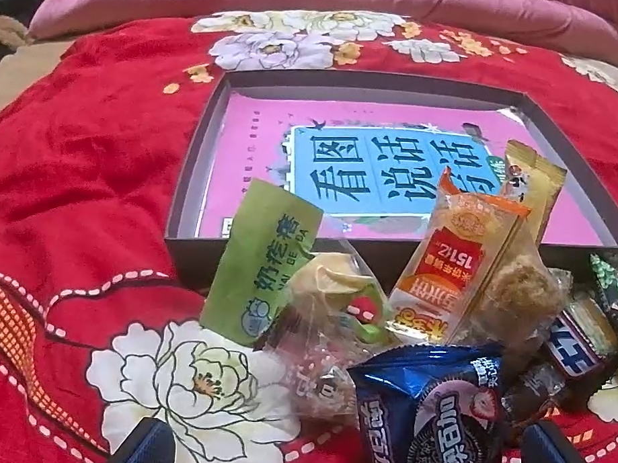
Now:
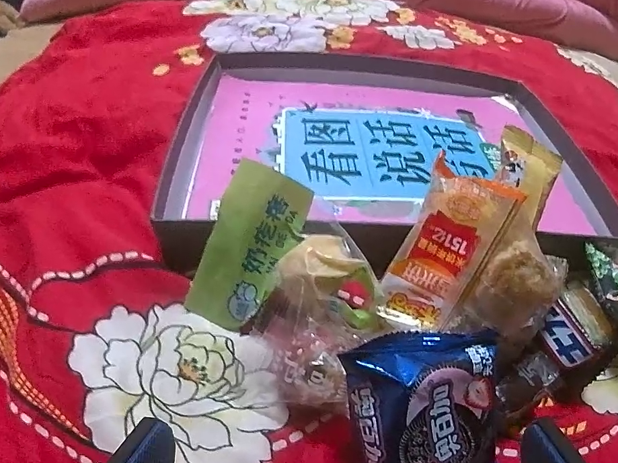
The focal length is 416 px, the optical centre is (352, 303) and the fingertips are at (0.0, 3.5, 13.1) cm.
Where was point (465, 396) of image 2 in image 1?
[471, 407]
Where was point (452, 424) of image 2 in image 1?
[458, 434]
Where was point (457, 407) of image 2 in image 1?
[464, 418]
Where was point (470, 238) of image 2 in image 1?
[475, 253]
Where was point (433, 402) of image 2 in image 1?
[440, 413]
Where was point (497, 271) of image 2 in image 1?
[501, 286]
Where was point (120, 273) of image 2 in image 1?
[135, 290]
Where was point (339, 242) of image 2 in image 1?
[348, 259]
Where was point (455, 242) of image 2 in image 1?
[461, 257]
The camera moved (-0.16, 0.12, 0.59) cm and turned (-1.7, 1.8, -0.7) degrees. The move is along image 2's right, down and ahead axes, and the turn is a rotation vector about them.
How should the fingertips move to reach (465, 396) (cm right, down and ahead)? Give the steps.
Same point in image 1: (471, 407)
Lens distortion: too large to triangulate
Depth by eye ≈ 15.0 cm
Right of the camera ≈ 4.3 cm
Down from the camera ≈ 3.5 cm
Offset = (right, down, depth) − fingertips = (4.3, 3.5, 15.0) − (0.0, 3.5, 13.1) = (4.3, 0.0, 1.9) cm
Between the fingers? no
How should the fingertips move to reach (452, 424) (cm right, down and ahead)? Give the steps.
Same point in image 1: (458, 434)
Lens distortion: too large to triangulate
Depth by eye ≈ 15.0 cm
Right of the camera ≈ 3.8 cm
Down from the camera ≈ 4.6 cm
Offset = (right, down, depth) − fingertips = (3.8, 4.6, 15.0) − (0.0, 3.5, 13.1) = (3.8, 1.1, 1.9) cm
Between the fingers? no
